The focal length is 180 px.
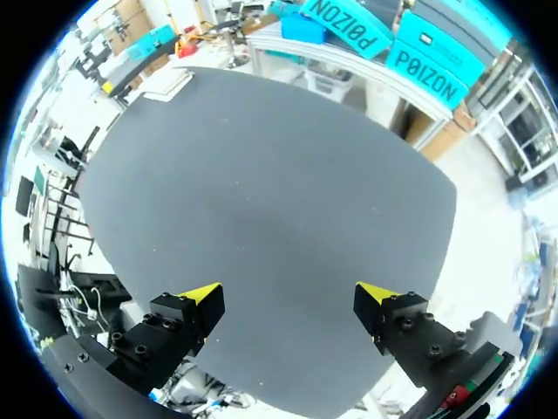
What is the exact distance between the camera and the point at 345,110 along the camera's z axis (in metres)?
0.40

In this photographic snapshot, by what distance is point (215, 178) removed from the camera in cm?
35.0

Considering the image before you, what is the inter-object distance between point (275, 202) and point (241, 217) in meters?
0.07

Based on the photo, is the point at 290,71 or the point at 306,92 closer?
the point at 306,92

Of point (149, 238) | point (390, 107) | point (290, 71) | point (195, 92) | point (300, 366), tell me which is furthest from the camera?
point (290, 71)

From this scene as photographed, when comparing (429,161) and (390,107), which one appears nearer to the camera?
(429,161)

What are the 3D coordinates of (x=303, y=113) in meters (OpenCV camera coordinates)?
(0.035, -0.245, 0.390)

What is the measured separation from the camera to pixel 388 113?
936 mm

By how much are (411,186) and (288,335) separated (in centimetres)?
39.5

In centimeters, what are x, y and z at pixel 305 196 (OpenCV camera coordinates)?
(3.1, -3.8, 33.9)

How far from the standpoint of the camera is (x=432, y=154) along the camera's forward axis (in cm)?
73.4

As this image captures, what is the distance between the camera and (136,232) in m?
0.33

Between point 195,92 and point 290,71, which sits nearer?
point 195,92

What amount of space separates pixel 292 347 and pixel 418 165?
483 mm

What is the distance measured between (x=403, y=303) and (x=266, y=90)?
53.2 centimetres

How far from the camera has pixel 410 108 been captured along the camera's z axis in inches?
33.97

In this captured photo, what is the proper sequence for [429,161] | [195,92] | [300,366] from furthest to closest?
[195,92] > [429,161] > [300,366]

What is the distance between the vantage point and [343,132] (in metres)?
0.38

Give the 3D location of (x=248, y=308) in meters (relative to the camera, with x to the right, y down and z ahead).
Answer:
(-0.071, 0.159, 0.288)

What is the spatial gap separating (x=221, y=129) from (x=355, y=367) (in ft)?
1.93

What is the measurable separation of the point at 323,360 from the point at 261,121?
0.52 m

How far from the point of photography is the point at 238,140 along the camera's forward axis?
1.221ft

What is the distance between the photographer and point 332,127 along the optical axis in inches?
14.95
